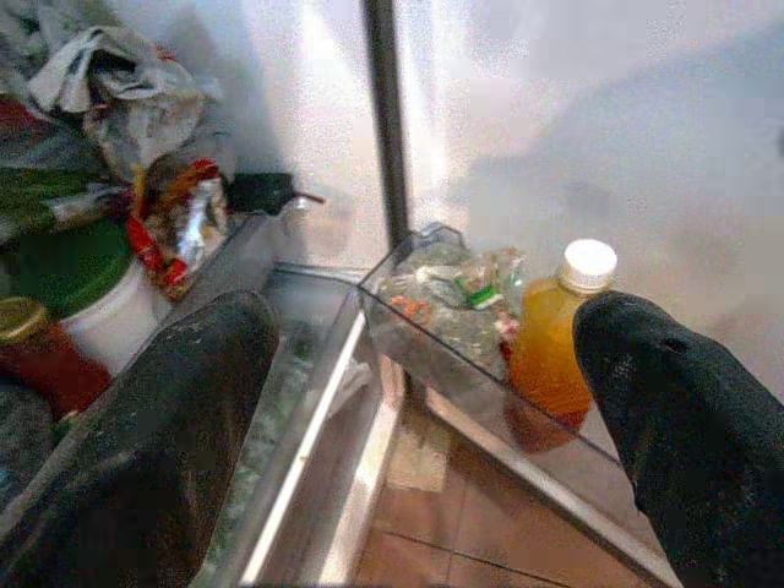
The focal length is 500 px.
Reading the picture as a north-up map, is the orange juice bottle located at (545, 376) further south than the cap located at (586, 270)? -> yes
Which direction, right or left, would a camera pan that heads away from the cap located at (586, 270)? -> left
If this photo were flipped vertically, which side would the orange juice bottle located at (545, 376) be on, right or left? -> right
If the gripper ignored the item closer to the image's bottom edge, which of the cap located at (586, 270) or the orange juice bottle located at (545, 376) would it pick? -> the cap
